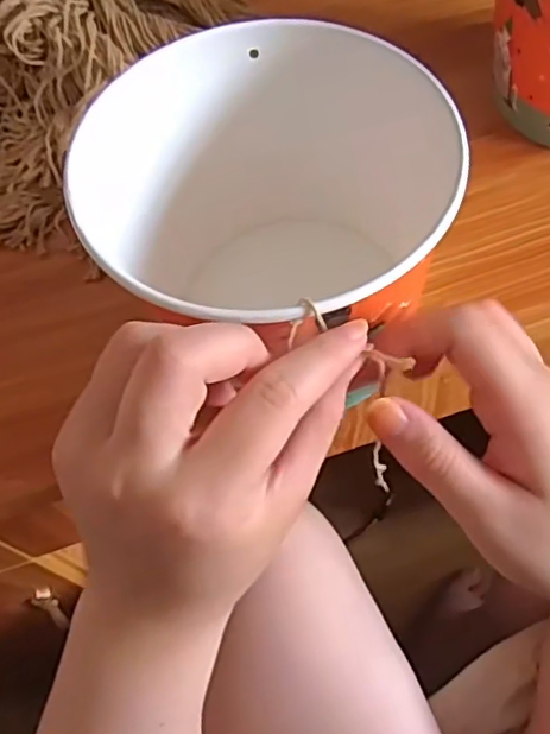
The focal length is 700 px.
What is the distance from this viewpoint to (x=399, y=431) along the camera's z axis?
250 millimetres

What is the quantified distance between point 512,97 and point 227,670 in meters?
0.432

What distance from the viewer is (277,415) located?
0.715ft

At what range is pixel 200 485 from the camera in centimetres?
21.5

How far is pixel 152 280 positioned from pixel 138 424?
7.38 inches

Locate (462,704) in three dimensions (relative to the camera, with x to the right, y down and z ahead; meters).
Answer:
(0.160, 0.280, 0.584)

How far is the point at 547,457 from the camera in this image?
0.240 meters

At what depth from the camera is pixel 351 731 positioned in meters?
0.492

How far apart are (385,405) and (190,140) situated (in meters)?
0.181

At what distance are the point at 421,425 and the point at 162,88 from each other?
203 millimetres

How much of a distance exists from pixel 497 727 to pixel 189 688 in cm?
38.8

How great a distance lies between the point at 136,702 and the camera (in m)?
0.276

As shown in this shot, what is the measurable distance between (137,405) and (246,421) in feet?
0.106

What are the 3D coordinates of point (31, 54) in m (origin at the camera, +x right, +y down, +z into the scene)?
(-0.144, -0.190, 0.433)

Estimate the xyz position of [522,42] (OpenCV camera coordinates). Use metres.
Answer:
(0.150, -0.197, 0.393)

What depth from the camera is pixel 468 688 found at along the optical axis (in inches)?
23.22

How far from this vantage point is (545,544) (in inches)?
9.58

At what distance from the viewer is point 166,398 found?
0.211 metres
